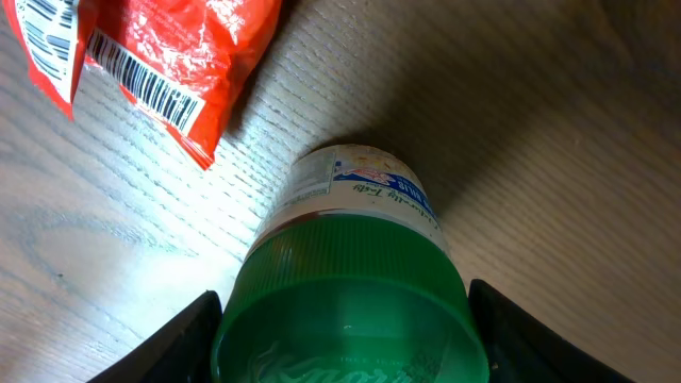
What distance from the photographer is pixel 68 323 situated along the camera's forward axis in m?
0.198

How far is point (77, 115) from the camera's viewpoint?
0.473 ft

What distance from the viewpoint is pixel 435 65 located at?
5.07 inches

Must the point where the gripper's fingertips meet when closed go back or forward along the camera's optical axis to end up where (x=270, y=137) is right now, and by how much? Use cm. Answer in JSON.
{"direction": "forward", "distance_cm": 5.0}

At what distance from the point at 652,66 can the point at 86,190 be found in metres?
0.239

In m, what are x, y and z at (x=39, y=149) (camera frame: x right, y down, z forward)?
(-0.132, -0.018, 0.151)

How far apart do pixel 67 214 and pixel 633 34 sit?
249mm

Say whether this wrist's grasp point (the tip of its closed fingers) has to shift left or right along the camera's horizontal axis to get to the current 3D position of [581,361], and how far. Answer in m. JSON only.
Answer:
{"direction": "right", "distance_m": 0.041}

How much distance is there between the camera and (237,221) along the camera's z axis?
0.534ft

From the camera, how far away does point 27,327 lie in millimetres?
201

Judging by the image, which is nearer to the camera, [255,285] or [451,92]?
[255,285]

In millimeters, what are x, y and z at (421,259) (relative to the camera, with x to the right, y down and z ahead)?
(19, 16, 79)

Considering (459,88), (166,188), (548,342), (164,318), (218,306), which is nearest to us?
(548,342)

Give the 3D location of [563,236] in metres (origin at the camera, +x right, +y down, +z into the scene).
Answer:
(0.104, 0.022, 0.158)

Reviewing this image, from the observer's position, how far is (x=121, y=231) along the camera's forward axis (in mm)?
168

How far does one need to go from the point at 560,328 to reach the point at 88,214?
247 millimetres

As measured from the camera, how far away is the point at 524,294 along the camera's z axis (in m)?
0.173

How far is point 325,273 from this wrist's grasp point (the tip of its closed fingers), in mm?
30

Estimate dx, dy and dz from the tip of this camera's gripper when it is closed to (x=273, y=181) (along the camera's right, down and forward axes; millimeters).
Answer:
(-28, -39, 59)

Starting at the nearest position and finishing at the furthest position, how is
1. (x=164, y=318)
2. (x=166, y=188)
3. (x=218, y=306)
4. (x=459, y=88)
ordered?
(x=218, y=306) → (x=459, y=88) → (x=166, y=188) → (x=164, y=318)

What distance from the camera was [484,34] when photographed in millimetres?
124

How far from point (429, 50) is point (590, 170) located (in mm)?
86

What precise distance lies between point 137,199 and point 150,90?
7.0cm

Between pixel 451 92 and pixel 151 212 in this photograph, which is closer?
pixel 451 92

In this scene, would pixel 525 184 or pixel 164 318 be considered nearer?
pixel 525 184

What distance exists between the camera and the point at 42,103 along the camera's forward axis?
14.2cm

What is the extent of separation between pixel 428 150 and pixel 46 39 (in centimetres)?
12.6
